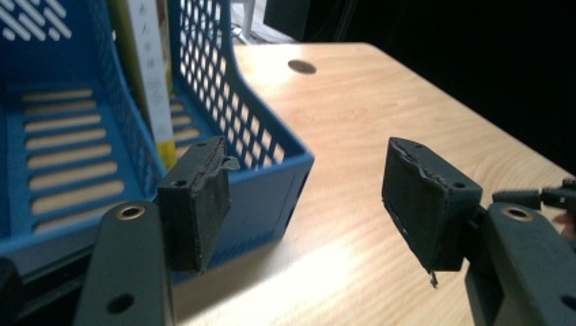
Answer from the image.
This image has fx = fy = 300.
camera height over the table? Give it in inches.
The camera is 7.9 inches above the table.

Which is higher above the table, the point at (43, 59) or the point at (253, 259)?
The one that's higher is the point at (43, 59).

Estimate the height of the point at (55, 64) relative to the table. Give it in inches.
The point at (55, 64) is 1.0 inches above the table.

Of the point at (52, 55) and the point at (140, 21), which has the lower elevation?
The one that's lower is the point at (52, 55).

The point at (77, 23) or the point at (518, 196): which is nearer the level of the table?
Of the point at (77, 23) and the point at (518, 196), the point at (518, 196) is lower.

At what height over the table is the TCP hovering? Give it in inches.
To bring its tips level with the table, the hand must descend 4.8 inches.

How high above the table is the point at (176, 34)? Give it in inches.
The point at (176, 34) is 2.3 inches above the table.

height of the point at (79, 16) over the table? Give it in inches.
The point at (79, 16) is 2.8 inches above the table.

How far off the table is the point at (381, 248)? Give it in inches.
The point at (381, 248) is 0.0 inches above the table.

